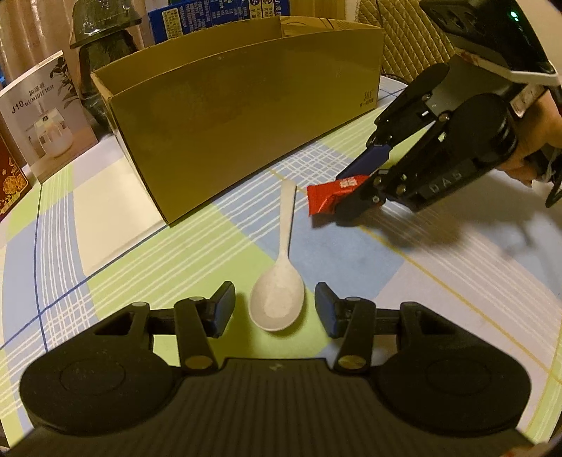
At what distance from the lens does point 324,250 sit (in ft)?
0.648

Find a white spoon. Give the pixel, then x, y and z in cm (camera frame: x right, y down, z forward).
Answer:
(286, 225), at (0.9, 0.2, 21.7)

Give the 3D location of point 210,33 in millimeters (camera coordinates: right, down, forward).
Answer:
(-101, -289, 315)

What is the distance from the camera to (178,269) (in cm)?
19.9

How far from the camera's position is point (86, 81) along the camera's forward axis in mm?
291

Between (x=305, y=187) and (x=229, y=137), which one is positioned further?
(x=305, y=187)

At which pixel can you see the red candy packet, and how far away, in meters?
[325,200], 0.198 meters

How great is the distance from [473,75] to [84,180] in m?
0.445

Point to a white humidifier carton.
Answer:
(42, 120)

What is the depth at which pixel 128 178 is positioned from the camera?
0.934 ft

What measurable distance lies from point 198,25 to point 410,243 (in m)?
0.466

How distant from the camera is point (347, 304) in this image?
0.105m

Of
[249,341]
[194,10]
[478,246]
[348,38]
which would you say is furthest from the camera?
[194,10]

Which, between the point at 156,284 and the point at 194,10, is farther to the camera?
the point at 194,10

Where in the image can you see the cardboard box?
(246, 116)

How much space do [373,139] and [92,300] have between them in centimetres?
27.8

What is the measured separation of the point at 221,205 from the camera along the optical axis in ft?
0.797

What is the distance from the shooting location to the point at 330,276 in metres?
0.182

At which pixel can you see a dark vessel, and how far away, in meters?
[102, 42], 0.265 meters

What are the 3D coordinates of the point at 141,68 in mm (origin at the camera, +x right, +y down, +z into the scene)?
(-187, -215, 282)

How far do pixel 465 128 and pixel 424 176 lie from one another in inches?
1.50

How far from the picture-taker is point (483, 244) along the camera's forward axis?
0.180 metres
